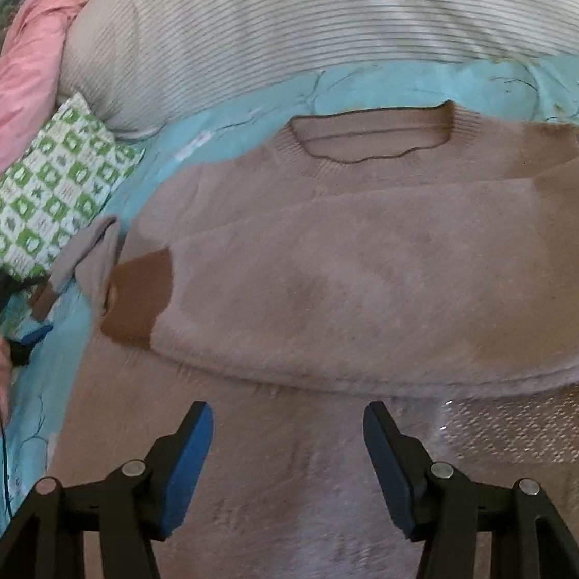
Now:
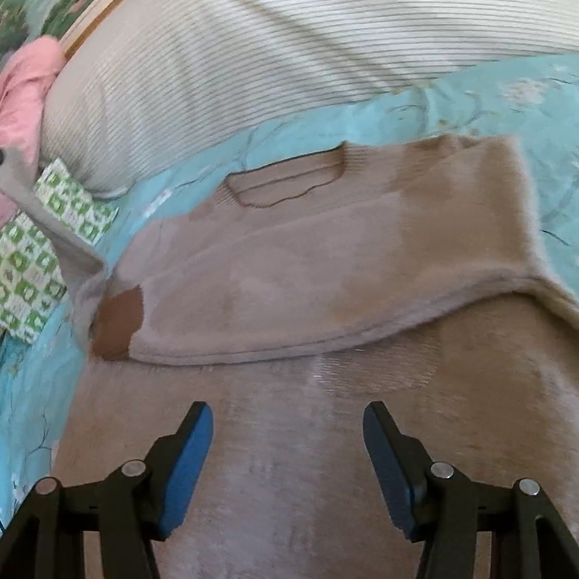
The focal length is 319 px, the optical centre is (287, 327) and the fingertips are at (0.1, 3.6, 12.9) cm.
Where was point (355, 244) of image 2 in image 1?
[482, 238]
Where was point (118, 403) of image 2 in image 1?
[133, 403]
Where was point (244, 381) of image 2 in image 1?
[331, 422]
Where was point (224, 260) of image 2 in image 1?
[290, 226]
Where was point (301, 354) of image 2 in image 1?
[426, 395]
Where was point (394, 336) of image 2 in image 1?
[552, 390]
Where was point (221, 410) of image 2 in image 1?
[297, 459]
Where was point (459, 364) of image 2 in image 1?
out of view
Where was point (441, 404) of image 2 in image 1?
out of view
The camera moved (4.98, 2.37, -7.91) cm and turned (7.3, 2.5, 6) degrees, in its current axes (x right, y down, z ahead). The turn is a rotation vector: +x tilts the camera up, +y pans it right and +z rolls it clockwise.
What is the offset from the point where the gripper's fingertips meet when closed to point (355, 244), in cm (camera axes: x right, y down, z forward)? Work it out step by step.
Same point in image 1: (482, 238)
Lens distortion: too large to triangulate
Estimated depth ~ 24.4 cm
Right of the camera ~ 5.4 cm
Down from the camera ~ -6.6 cm
Offset = (right, down, depth) - fingertips = (5.4, -6.6, 24.4) - (0.1, 3.6, 12.9) = (5.3, -10.2, 11.5) cm
Would closing now pinch that exact spot? no
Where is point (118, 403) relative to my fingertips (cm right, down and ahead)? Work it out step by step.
Same point in image 1: (133, 403)
Lens distortion: large, but it mostly cancels out here
Corrected for the turn = (133, 403) rotated by (-7.3, -2.5, -6) degrees = (120, 468)
Disparity in y = 468 - 403 = 65 px
Pixels from centre = 468 - 327 = 141 px
Depth = (focal length * move down - pixels from centre * move ahead) / disparity = (319 * 2.37 - 141 * (-7.91)) / 65 = (756.03 - (-1115.31)) / 65 = 1871.34 / 65 = 28.8 cm
Right of the camera ~ -17.3 cm
Down from the camera ~ 7.8 cm
Offset = (right, down, depth) - fingertips = (-17.3, 7.8, 28.8) - (0.1, 3.6, 12.9) = (-17.4, 4.2, 15.9) cm
Would closing now pinch that exact spot? no
